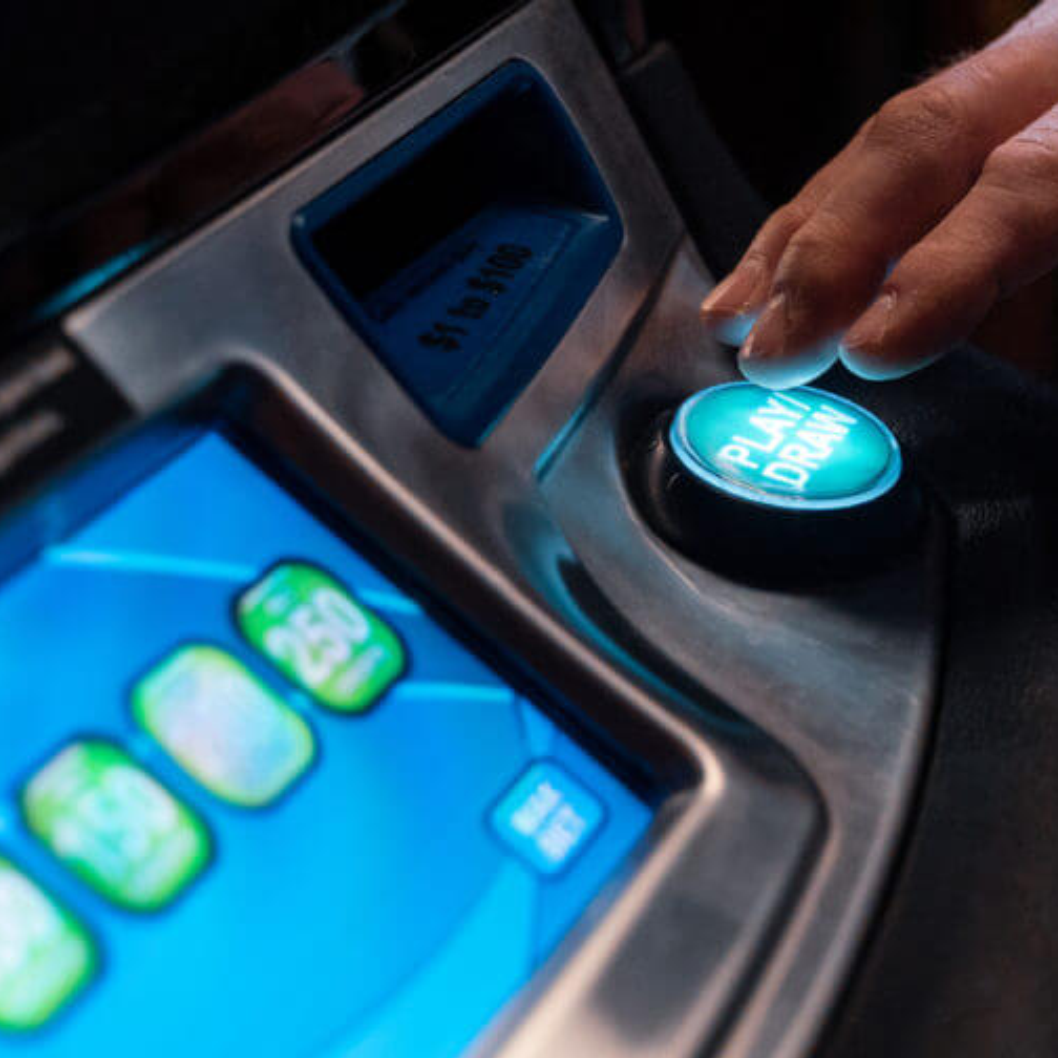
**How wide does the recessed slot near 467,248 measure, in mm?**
Roughly 67 mm

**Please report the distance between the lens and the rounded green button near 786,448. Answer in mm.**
Roughly 398 mm

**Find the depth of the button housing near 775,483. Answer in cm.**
Roughly 39.0 cm

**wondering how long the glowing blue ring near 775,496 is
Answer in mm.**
Roughly 42 mm

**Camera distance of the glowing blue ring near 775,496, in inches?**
Roughly 15.3 in

